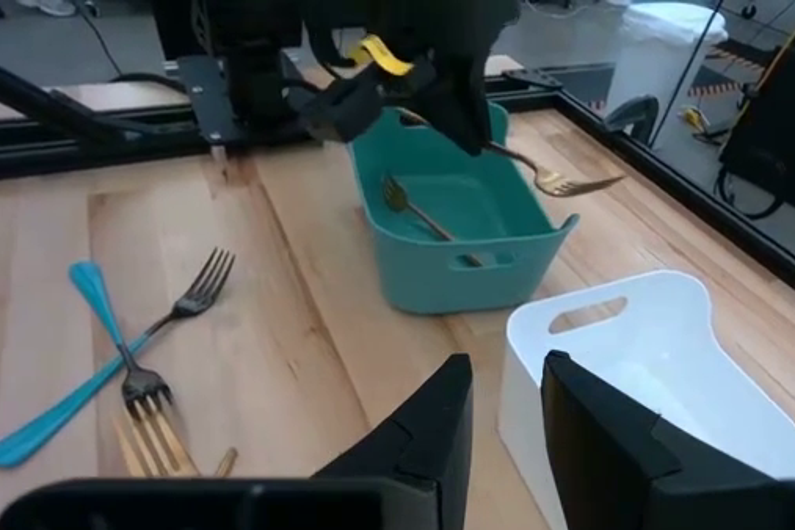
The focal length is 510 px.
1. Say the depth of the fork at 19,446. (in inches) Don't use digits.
ten inches
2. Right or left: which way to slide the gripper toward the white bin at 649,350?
right
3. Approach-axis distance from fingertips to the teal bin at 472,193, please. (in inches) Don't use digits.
fifteen inches
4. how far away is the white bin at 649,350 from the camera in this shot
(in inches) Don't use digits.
fourteen inches
